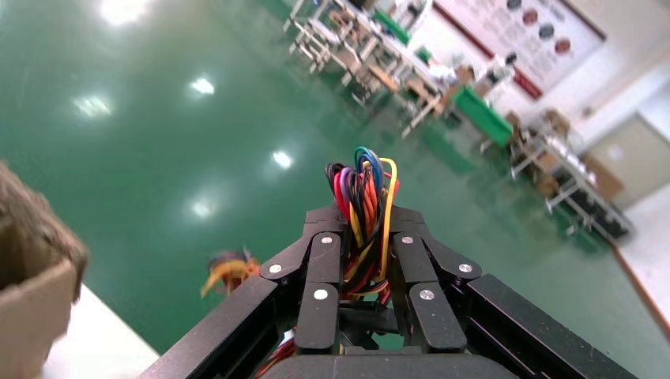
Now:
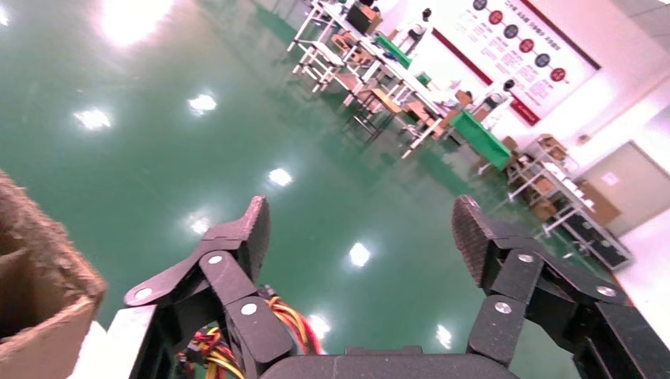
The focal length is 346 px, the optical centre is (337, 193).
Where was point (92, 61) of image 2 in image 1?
[85, 46]
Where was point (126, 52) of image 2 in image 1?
[118, 36]
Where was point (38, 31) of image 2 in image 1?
[29, 17]
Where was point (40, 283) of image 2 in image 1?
[28, 250]
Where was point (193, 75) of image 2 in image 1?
[188, 57]
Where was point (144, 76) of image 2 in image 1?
[138, 60]
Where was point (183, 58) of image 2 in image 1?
[177, 41]
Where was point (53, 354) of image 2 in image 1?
[44, 313]
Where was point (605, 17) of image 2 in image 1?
out of view
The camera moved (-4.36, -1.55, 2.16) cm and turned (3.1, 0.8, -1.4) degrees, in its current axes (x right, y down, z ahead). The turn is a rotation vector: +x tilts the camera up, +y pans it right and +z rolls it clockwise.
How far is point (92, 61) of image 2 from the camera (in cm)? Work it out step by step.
Same point in image 1: (85, 46)
Lens distortion: small
With the camera's turn undone = (85, 46) rotated by (-3.1, -0.8, 1.4) degrees = (87, 60)
Disparity in x = 87 - 92 = -5 px, too small to triangulate
Depth by eye ≈ 196.5 cm
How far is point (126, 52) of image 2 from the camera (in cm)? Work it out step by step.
Same point in image 1: (118, 36)
Lens distortion: small
With the camera's turn undone = (118, 36) rotated by (-3.1, -0.8, 1.4) degrees = (120, 52)
Disparity in x = 120 - 126 = -6 px, too small to triangulate
Depth by eye ≈ 220.5 cm
